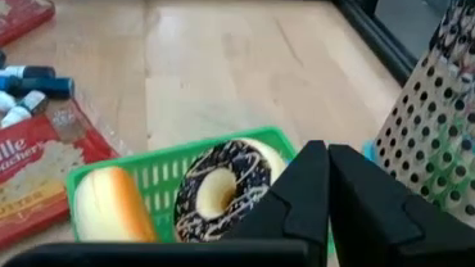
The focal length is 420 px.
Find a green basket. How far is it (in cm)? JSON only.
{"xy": [158, 167], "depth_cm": 28.5}
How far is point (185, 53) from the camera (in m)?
0.494
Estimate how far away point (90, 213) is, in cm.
21.5
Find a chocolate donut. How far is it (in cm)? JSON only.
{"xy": [233, 173], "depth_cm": 25.4}
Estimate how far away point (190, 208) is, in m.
0.255
